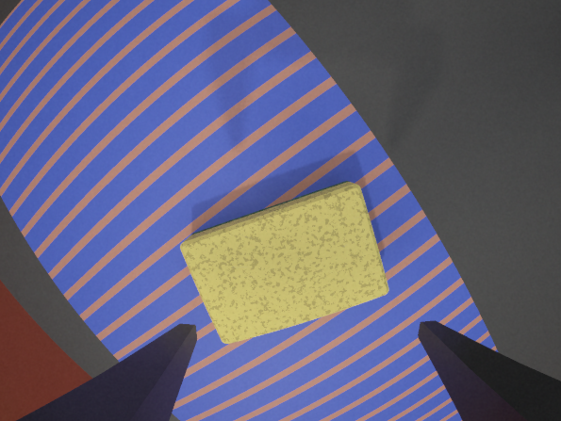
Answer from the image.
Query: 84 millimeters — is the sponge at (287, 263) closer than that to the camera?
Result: no
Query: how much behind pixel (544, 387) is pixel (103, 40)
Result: 129 millimeters
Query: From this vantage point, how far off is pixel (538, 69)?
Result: 184 millimeters
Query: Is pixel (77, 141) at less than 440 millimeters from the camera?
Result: yes
